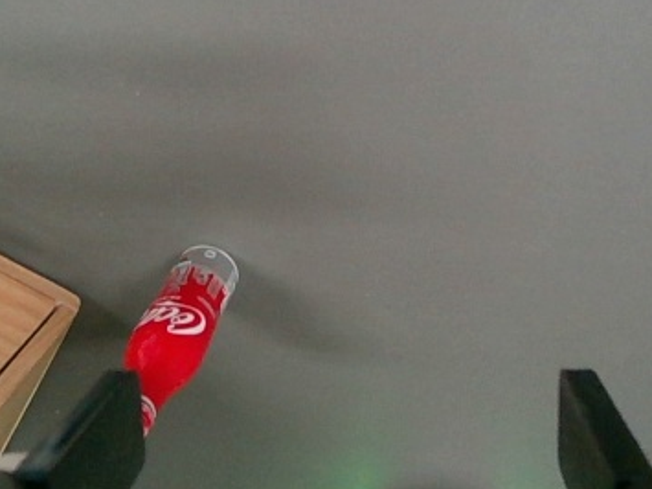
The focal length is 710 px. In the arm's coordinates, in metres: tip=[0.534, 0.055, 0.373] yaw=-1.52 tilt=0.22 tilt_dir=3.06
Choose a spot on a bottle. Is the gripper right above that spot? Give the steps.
Bottle: pixel (177, 328)
Going straight down, the gripper lands at: (390, 33)
Offset right in the image ~ -0.147 m
Offset up in the image ~ -0.183 m
Image right, in the arm's axes = (cos(yaw), sin(yaw)) = (cos(-1.52), sin(-1.52)) = (0.051, -0.999)
Image up, in the arm's axes = (-sin(yaw), cos(yaw)) = (0.999, 0.051)
Move = offset right * image right + offset up * image up = -0.147 * (0.051, -0.999) + (-0.183) * (0.999, 0.051) = (-0.190, 0.138) m
New position = tip + move = (0.534, 0.055) + (-0.190, 0.138) = (0.344, 0.193) m
Length of the move = sqrt((-0.190)**2 + 0.138**2) = 0.235 m
Lined up (within 0.02 m)? 0.235 >= 0.02, so no
